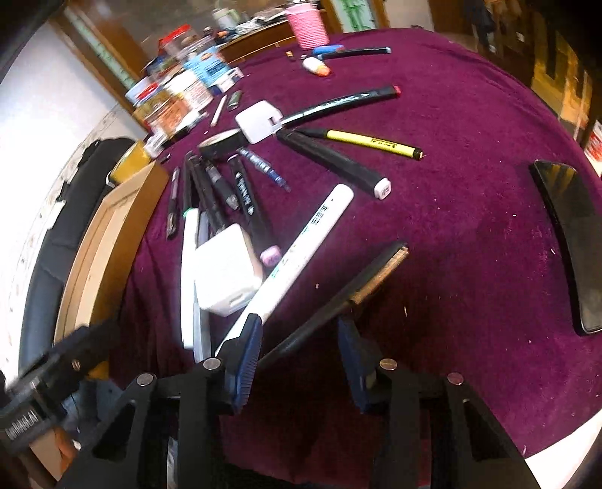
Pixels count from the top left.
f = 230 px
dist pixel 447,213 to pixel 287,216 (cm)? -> 11.8 cm
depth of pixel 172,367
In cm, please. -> 15.0 cm
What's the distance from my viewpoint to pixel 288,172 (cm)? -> 20.0 cm
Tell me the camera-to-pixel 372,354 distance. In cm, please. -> 8.2 cm
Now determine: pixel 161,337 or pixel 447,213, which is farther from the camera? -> pixel 161,337
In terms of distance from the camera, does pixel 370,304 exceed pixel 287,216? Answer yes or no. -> no
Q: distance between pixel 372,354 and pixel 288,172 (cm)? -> 17.1 cm
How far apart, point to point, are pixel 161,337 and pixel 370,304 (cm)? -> 17.0 cm
